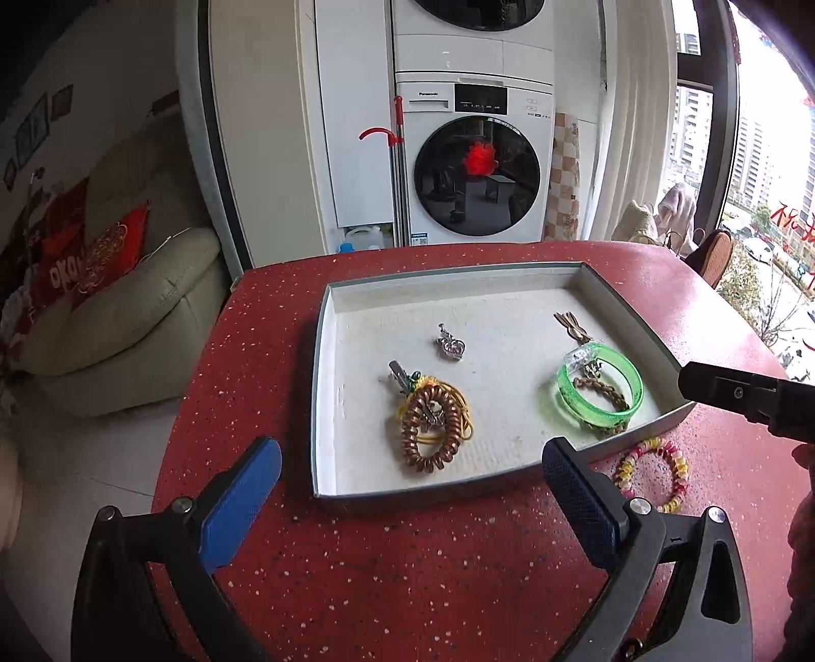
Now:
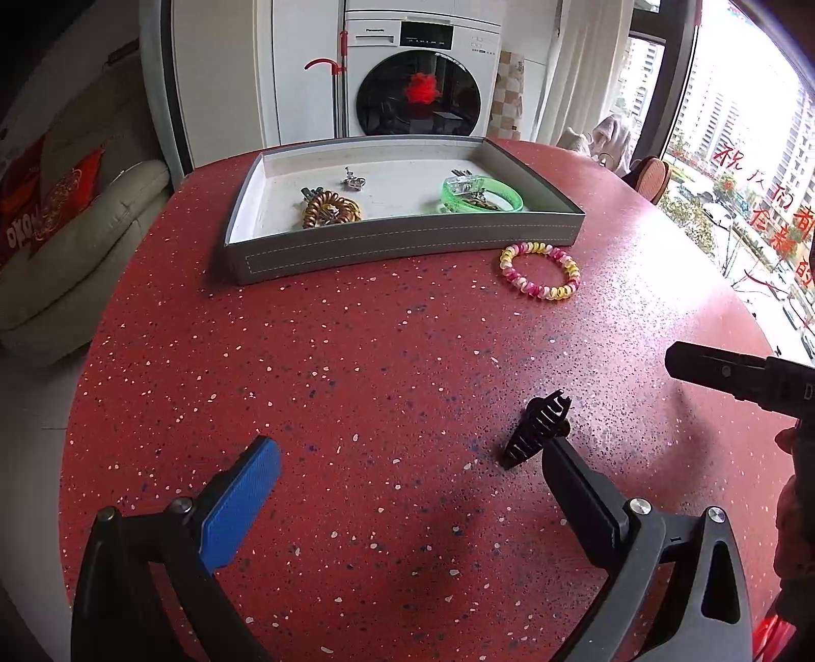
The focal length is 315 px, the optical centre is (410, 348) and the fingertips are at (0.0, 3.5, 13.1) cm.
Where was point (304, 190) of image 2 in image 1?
[394, 365]
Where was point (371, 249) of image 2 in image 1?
[488, 485]
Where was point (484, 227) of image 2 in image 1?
[609, 446]
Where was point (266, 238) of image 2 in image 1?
[370, 494]
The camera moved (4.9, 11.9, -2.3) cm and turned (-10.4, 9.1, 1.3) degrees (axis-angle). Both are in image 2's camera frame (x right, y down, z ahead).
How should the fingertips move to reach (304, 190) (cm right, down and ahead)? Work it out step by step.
In image 1: (394, 365)
Lens distortion: too large to triangulate
Depth by eye ≈ 25.6 cm
Right of the camera ≈ -9.9 cm
Down from the camera ≈ -14.8 cm
From the fingertips = (right, down, depth) − fingertips = (-9.9, -14.8, 25.6) − (0.0, 3.5, 13.1) = (-9.9, -18.3, 12.5) cm
Between the fingers? no
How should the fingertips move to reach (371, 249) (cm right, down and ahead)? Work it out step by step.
In image 1: (488, 485)
Lens distortion: too large to triangulate
Depth by eye ≈ 21.0 cm
Right of the camera ≈ -2.7 cm
Down from the camera ≈ -6.9 cm
From the fingertips = (right, down, depth) − fingertips = (-2.7, -6.9, 21.0) − (0.0, 3.5, 13.1) = (-2.7, -10.4, 7.9) cm
Between the fingers? no
